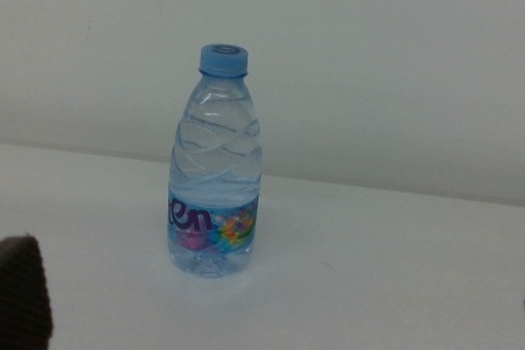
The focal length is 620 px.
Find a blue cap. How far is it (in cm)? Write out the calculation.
Pixel: (222, 58)
Edge pixels: (200, 60), (246, 60)
Size in the image = 246 - 200 = 46 px
Actual size ≈ 3.0 cm
Distance from the camera = focal length × actual size / size in the image = 620 × 3.0 / 46 = 40.4 cm
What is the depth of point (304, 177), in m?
0.67
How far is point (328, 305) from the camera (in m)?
0.43
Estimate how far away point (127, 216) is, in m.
0.52
